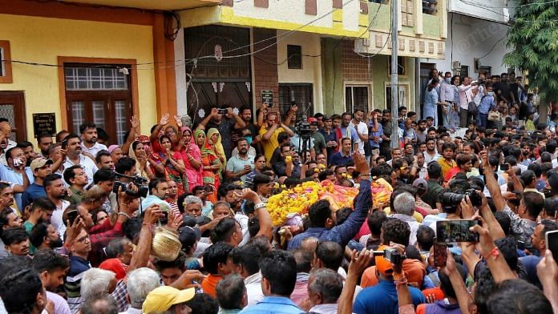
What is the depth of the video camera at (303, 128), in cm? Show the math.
Edge pixels: (304, 118), (304, 138)
Actual size: about 35.0 cm
Apparent size = 138 - 118 = 20 px
Focal length: about 680 px
Distance from the camera = focal length * actual size / apparent size = 680 * 35.0 / 20 = 1190.0 cm
